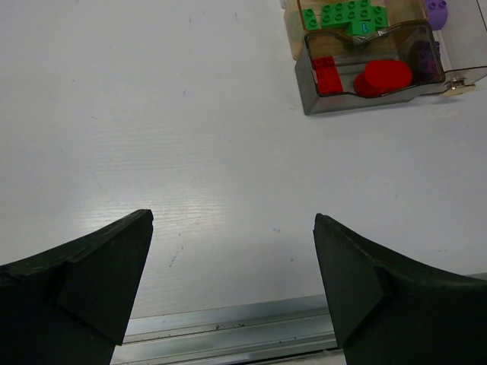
Prompt: The metal rail at (228, 330) on the left side of the tool? Yes or no?
Response: Yes

Prompt: how far do I still have to push forward to be even with the metal rail at (228, 330)
Report lengths in inches.
Response: The forward offset of the metal rail at (228, 330) from the gripper's fingertips along the gripper's axis is 0.3 inches.

